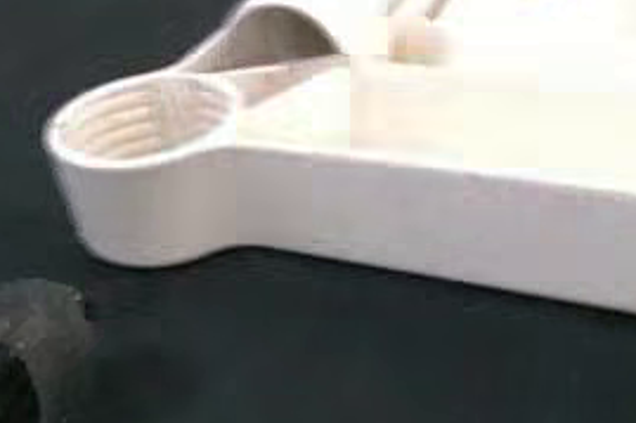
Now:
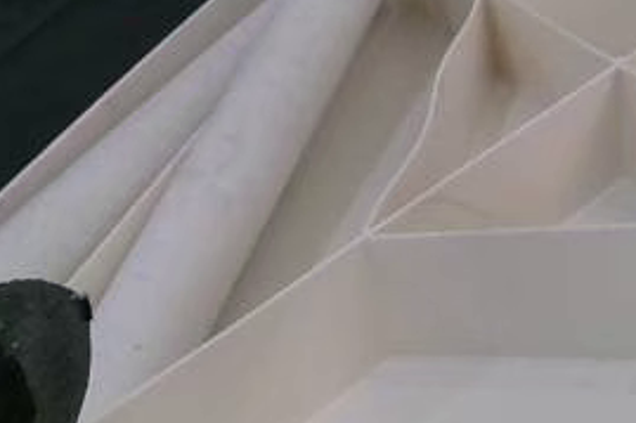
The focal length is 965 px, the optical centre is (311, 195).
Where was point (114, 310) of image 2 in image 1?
out of view
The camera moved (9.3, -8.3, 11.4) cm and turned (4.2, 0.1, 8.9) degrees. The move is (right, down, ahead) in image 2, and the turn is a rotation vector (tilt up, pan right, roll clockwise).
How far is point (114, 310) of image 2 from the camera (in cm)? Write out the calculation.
In image 1: out of view, so can't triangulate
Estimated depth ≈ 22.4 cm
